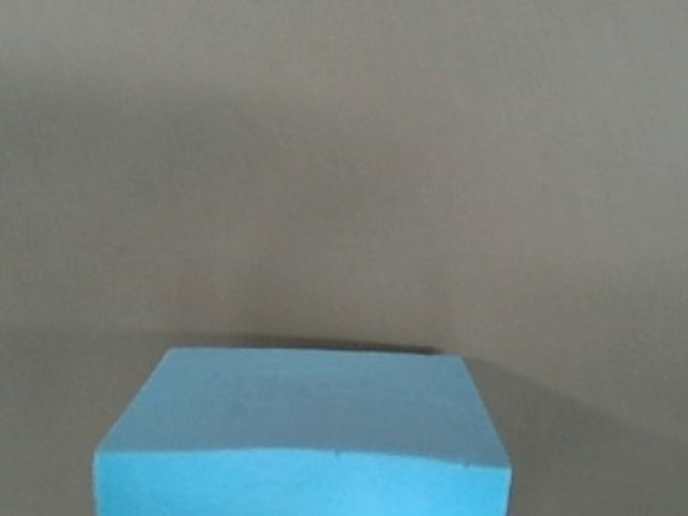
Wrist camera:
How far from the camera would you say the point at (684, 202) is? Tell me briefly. The point at (684, 202) has a depth from the camera of 18 centimetres.
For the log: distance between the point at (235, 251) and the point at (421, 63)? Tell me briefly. The distance from the point at (235, 251) to the point at (421, 63) is 6 centimetres.
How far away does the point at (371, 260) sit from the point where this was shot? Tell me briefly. In this image, the depth of the point at (371, 260) is roughly 19 centimetres.
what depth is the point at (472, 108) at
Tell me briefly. The camera sees the point at (472, 108) at a depth of 18 centimetres.
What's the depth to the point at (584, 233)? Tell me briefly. The point at (584, 233) is at a depth of 18 centimetres.
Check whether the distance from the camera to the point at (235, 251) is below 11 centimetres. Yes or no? No.
